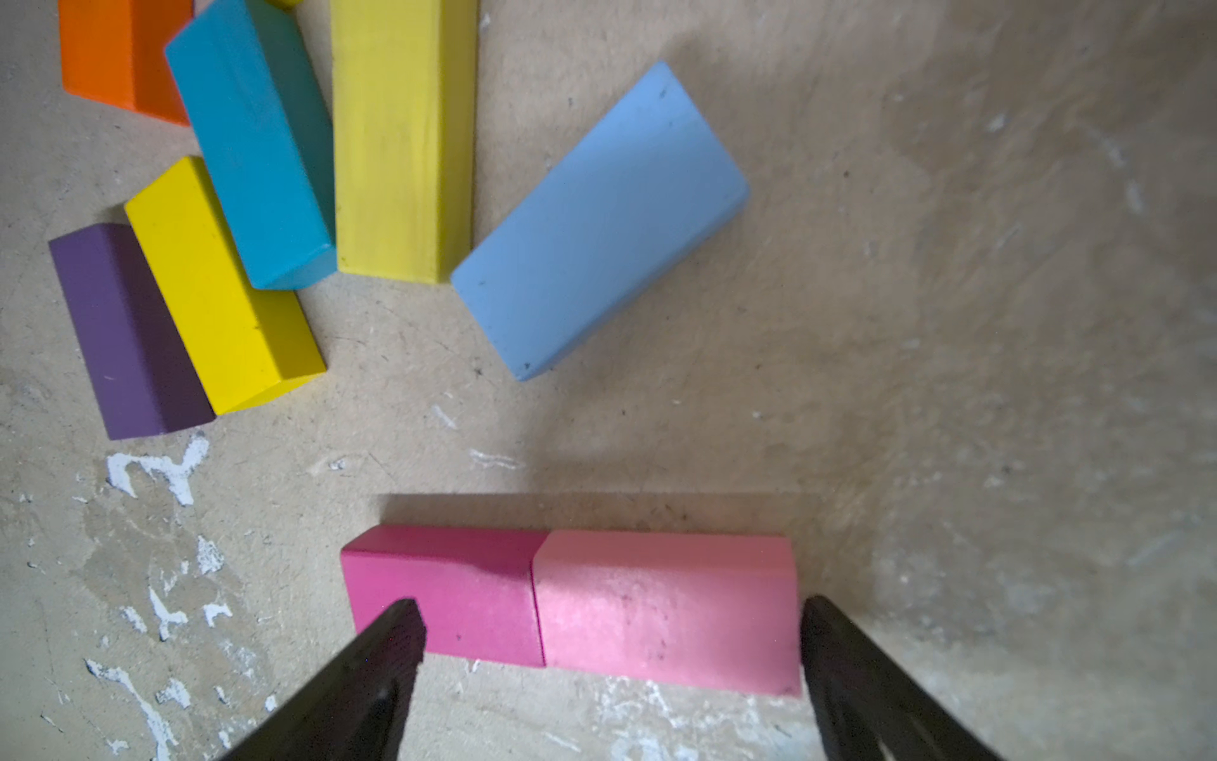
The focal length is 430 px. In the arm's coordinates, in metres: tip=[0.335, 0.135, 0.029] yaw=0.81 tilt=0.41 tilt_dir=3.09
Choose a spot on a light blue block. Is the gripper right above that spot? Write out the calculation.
Light blue block: at (598, 225)
Spot straight below the gripper: (612, 610)
Gap right in the image ≈ -0.004 m
Gap up in the image ≈ 0.079 m
Image right, in the arm's axes = (cos(yaw), sin(yaw)) = (cos(0.81), sin(0.81)) = (0.689, 0.724)
Image up, in the arm's axes = (-sin(yaw), cos(yaw)) = (-0.724, 0.689)
Move = gap right × image right + gap up × image up = -0.004 × (0.689, 0.724) + 0.079 × (-0.724, 0.689) = (-0.060, 0.052) m
Target = tip + move = (0.335, 0.135) + (-0.060, 0.052) = (0.275, 0.187) m
Distance to move = √((-0.060)² + 0.052²) = 0.079 m
Lined up (within 0.02 m)? 0.079 ≥ 0.02, so no
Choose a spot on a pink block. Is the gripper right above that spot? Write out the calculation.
Pink block: at (665, 613)
Spot straight below the gripper: (612, 610)
Gap right in the image ≈ 0.012 m
Gap up in the image ≈ 0.002 m
Image right, in the arm's axes = (cos(yaw), sin(yaw)) = (cos(0.81), sin(0.81)) = (0.689, 0.724)
Image up, in the arm's axes = (-sin(yaw), cos(yaw)) = (-0.724, 0.689)
Move = gap right × image right + gap up × image up = 0.012 × (0.689, 0.724) + 0.002 × (-0.724, 0.689) = (0.007, 0.010) m
Target = tip + move = (0.335, 0.135) + (0.007, 0.010) = (0.342, 0.145) m
Distance to move = √(0.007² + 0.010²) = 0.012 m
Lined up (within 0.02 m)? 0.012 < 0.02, so yes
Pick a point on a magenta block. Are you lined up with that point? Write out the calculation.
Magenta block: at (447, 594)
Spot straight below the gripper: (612, 610)
Gap right in the image ≈ -0.045 m
Gap up in the image ≈ -0.005 m, after correcting for the viewing angle (in raw pixels, the point is above the landing spot)
Image right, in the arm's axes = (cos(yaw), sin(yaw)) = (cos(0.81), sin(0.81)) = (0.689, 0.724)
Image up, in the arm's axes = (-sin(yaw), cos(yaw)) = (-0.724, 0.689)
Move = gap right × image right + gap up × image up = -0.045 × (0.689, 0.724) + (-0.005) × (-0.724, 0.689) = (-0.027, -0.036) m
Target = tip + move = (0.335, 0.135) + (-0.027, -0.036) = (0.308, 0.099) m
Distance to move = √((-0.027)² + (-0.036)²) = 0.045 m
Lined up (within 0.02 m)? 0.045 ≥ 0.02, so no
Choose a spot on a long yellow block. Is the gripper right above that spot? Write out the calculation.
Long yellow block: at (403, 131)
Spot straight below the gripper: (612, 610)
Gap right in the image ≈ -0.050 m
Gap up in the image ≈ 0.100 m
Image right, in the arm's axes = (cos(yaw), sin(yaw)) = (cos(0.81), sin(0.81)) = (0.689, 0.724)
Image up, in the arm's axes = (-sin(yaw), cos(yaw)) = (-0.724, 0.689)
Move = gap right × image right + gap up × image up = -0.050 × (0.689, 0.724) + 0.100 × (-0.724, 0.689) = (-0.107, 0.033) m
Target = tip + move = (0.335, 0.135) + (-0.107, 0.033) = (0.228, 0.168) m
Distance to move = √((-0.107)² + 0.033²) = 0.112 m
Lined up (within 0.02 m)? 0.112 ≥ 0.02, so no
